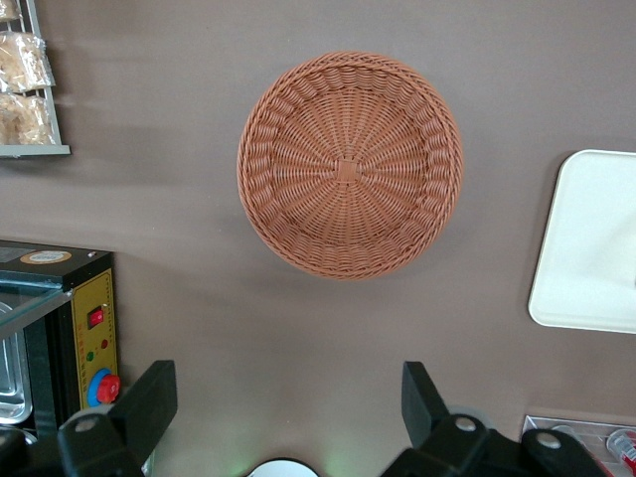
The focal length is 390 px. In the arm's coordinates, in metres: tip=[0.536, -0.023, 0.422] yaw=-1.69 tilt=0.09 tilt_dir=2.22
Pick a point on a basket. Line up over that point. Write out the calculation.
Basket: pixel (350, 165)
Where the gripper would land: (329, 215)
Gap right in the image ≈ 0.030 m
Gap up in the image ≈ 0.071 m
Image right, in the arm's axes = (cos(yaw), sin(yaw)) = (cos(-1.69), sin(-1.69)) = (-0.119, -0.993)
Image up, in the arm's axes = (-sin(yaw), cos(yaw)) = (0.993, -0.119)
Move = gap right * image right + gap up * image up = 0.030 * (-0.119, -0.993) + 0.071 * (0.993, -0.119) = (0.067, -0.038) m
Goal = tip + move = (0.536, -0.023) + (0.067, -0.038) = (0.603, -0.061) m
Distance to move = sqrt(0.067^2 + (-0.038)^2) = 0.077 m
Lined up before the move (within 0.02 m)? 0.077 >= 0.02, so no
